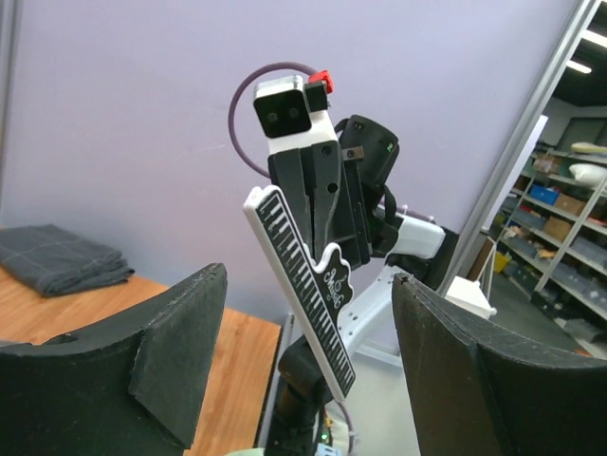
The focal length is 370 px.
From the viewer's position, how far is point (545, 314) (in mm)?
4425

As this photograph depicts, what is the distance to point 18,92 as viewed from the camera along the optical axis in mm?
767

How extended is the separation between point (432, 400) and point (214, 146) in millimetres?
749

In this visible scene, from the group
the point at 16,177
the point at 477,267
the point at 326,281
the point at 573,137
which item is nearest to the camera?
the point at 326,281

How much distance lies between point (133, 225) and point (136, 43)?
38.0 cm

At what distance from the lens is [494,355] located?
0.227 feet

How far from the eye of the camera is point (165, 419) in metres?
0.091

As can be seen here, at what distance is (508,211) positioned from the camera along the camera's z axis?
5.753 metres

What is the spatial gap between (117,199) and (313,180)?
2.288ft

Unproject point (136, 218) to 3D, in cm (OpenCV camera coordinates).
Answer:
(-39.1, -3.0, 83.2)

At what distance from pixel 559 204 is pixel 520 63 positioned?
16.990 feet

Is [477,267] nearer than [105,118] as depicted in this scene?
No

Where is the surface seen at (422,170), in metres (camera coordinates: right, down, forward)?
(0.233, -0.125, 0.761)

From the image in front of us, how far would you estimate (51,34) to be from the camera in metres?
0.729

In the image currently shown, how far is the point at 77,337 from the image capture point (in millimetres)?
74

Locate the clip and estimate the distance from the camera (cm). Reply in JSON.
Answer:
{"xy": [303, 290], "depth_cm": 18.3}

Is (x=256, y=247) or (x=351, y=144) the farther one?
(x=256, y=247)

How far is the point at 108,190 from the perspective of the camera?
2.688 feet
